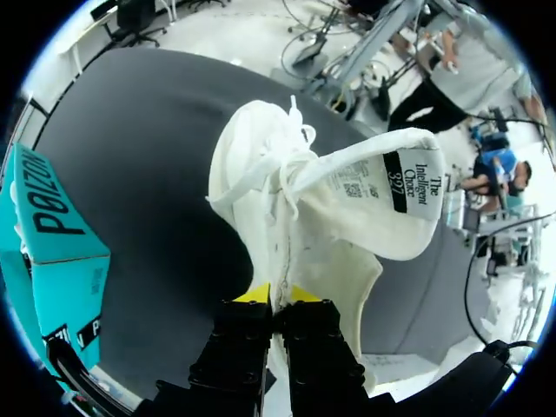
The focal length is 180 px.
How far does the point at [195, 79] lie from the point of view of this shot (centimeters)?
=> The point at [195, 79] sits about 23.9 cm away.
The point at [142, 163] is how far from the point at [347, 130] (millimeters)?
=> Somewhere around 340 mm.
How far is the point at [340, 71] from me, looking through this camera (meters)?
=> Around 0.755 m.
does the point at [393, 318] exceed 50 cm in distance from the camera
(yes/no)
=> no
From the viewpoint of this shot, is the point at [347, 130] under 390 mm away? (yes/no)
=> yes
